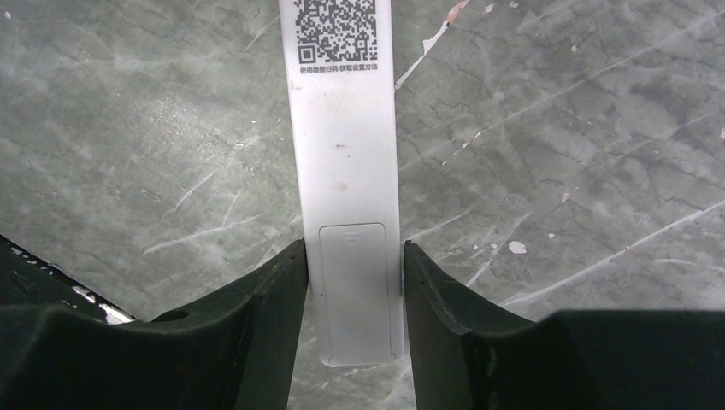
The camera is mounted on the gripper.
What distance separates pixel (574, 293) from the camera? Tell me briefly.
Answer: Roughly 168 millimeters.
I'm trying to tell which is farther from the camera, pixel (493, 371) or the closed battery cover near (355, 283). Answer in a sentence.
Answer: I'd go with the closed battery cover near (355, 283).
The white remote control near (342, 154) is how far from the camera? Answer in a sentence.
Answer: The depth is 126 millimeters.
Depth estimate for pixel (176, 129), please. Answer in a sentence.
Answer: The depth is 144 millimeters.
